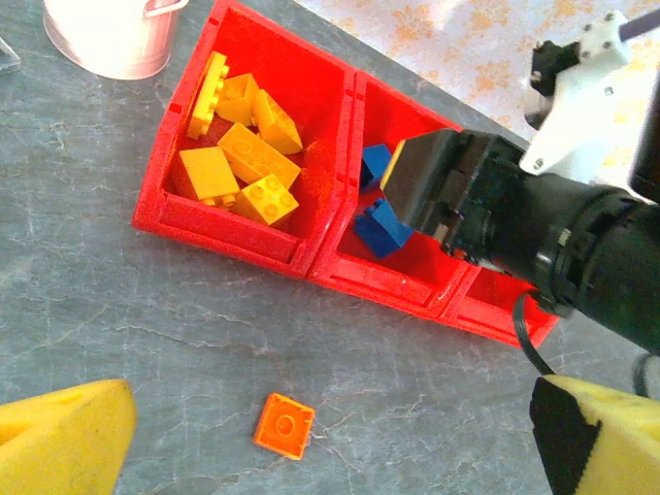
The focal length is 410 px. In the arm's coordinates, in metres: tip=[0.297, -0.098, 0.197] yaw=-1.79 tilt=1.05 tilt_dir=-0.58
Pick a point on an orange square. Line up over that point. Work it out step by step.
Orange square: pixel (285, 423)
Where the gripper would land: (170, 440)
Gap right in the picture ≈ 0.068 m
Gap up in the picture ≈ 0.012 m
Picture right, in the arm's axes = (cos(yaw), sin(yaw)) = (cos(-1.79), sin(-1.79)) = (-0.217, -0.976)
Picture up, in the arm's axes = (-sin(yaw), cos(yaw)) = (0.976, -0.217)
Move = gap right * picture right + gap up * picture up = 0.068 * (-0.217, -0.976) + 0.012 * (0.976, -0.217) = (-0.003, -0.069) m
Goal = tip + move = (0.297, -0.098) + (-0.003, -0.069) = (0.294, -0.167) m
Distance to move = sqrt((-0.003)^2 + (-0.069)^2) = 0.069 m
Already lined up (within 0.02 m)? 0.069 >= 0.02, so no
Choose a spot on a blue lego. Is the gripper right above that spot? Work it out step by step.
Blue lego: pixel (378, 229)
Where the gripper would land: (170, 440)
Gap right in the picture ≈ 0.137 m
Gap up in the picture ≈ 0.166 m
Picture right, in the arm's axes = (cos(yaw), sin(yaw)) = (cos(-1.79), sin(-1.79)) = (-0.217, -0.976)
Picture up, in the arm's axes = (-sin(yaw), cos(yaw)) = (0.976, -0.217)
Move = gap right * picture right + gap up * picture up = 0.137 * (-0.217, -0.976) + 0.166 * (0.976, -0.217) = (0.132, -0.170) m
Goal = tip + move = (0.297, -0.098) + (0.132, -0.170) = (0.429, -0.268) m
Distance to move = sqrt(0.132^2 + (-0.170)^2) = 0.215 m
Lined up (within 0.02 m)? 0.215 >= 0.02, so no
